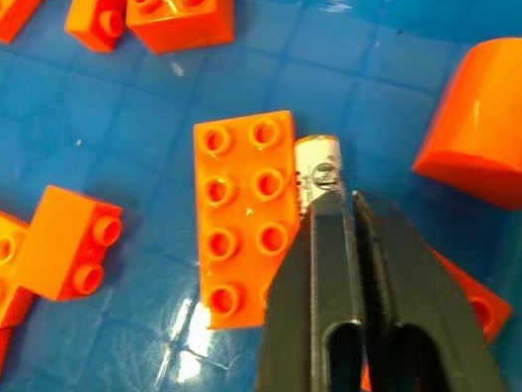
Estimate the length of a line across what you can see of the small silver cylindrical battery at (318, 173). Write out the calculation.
Actual size ≈ 1.4 cm
Edge pixels: (296, 176), (341, 172)
Size in the image = √((341 - 296)² + (176 - 172)²) = 45 px
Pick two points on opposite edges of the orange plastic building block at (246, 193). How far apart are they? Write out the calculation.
Actual size ≈ 6.3 cm
Edge pixels: (243, 117), (253, 324)
Size in the image = √((253 - 243)² + (324 - 117)²) = 207 px
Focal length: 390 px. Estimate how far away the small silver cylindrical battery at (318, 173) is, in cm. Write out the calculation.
Distance from the camera = focal length · actual size / size in the image = 390 · 1.4 / 45 = 12.1 cm
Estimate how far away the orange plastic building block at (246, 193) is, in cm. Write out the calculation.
Distance from the camera = focal length · actual size / size in the image = 390 · 6.3 / 207 = 11.9 cm
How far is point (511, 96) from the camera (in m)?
0.094
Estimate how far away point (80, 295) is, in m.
0.128
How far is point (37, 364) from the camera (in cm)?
13.2
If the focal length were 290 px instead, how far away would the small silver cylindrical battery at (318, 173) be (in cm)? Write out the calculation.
Distance from the camera = focal length · actual size / size in the image = 290 · 1.4 / 45 = 9.0 cm
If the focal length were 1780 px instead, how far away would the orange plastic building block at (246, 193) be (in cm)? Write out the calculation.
Distance from the camera = focal length · actual size / size in the image = 1780 · 6.3 / 207 = 54.2 cm
